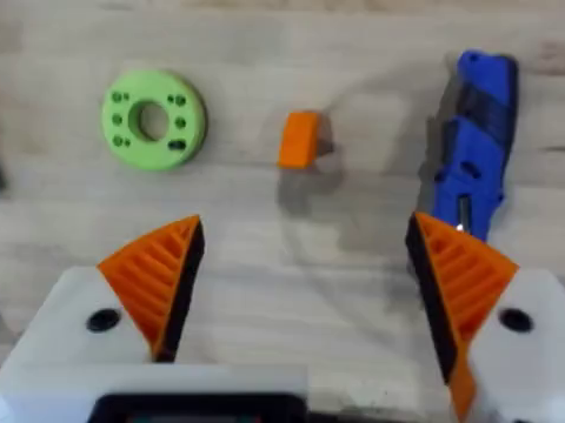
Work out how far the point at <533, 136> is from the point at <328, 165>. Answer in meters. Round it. roughly 0.17 m
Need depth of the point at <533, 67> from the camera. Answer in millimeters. roughly 336 mm
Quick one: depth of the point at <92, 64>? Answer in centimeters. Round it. roughly 39 cm
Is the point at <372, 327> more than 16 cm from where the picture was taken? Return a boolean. true
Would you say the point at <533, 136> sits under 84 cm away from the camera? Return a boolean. true
